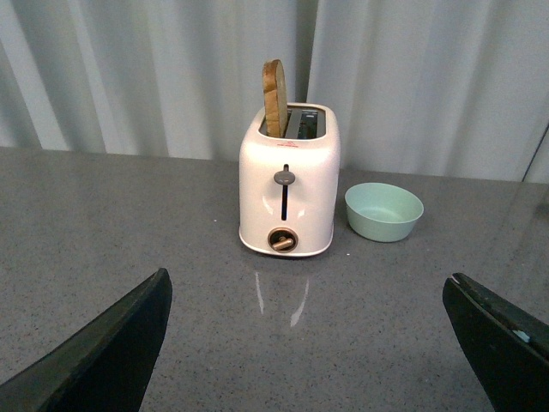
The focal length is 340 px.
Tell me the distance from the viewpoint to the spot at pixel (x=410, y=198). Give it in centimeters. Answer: Roughly 55.4 cm.
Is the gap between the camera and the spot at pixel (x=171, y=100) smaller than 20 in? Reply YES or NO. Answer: NO
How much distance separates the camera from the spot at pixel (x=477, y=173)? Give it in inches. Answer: 28.5 in, roughly.
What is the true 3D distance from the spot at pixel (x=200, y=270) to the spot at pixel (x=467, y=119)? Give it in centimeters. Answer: It's about 58.0 cm.
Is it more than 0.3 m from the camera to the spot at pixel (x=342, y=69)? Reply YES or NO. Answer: YES
